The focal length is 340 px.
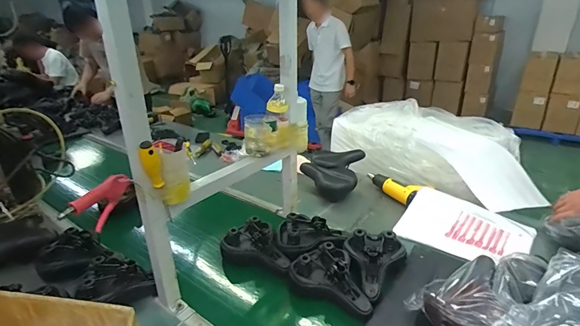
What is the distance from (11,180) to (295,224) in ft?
2.970

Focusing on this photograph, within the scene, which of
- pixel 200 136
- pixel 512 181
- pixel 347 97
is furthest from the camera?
pixel 347 97

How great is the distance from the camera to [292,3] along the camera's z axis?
0.979m

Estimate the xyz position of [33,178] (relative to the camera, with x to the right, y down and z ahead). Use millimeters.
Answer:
(-841, 51, 1122)

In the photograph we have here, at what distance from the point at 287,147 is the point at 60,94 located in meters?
1.442

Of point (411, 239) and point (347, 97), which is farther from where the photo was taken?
point (347, 97)

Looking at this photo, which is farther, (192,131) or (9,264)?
(192,131)

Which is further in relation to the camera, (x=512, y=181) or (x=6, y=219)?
(x=512, y=181)

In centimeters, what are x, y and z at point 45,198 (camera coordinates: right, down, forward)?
(-77.7, 11.2, 108.7)

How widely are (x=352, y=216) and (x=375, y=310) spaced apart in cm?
47.4

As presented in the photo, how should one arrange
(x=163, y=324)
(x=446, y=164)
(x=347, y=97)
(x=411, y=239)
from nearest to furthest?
(x=163, y=324) → (x=411, y=239) → (x=446, y=164) → (x=347, y=97)

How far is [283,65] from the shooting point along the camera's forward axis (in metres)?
1.049

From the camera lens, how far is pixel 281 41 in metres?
1.016

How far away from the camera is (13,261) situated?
941 mm

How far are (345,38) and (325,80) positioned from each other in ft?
1.142

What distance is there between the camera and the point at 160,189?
0.757 meters

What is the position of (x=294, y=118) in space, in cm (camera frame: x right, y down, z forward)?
(1.5, -14.7, 112.6)

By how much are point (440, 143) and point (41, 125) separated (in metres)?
1.652

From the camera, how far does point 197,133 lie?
6.391 ft

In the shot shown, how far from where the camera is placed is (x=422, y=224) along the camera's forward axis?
1209 millimetres

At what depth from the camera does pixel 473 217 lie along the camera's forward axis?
1.217m

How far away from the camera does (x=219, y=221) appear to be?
156.8 cm

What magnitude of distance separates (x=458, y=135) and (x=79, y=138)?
1.812m
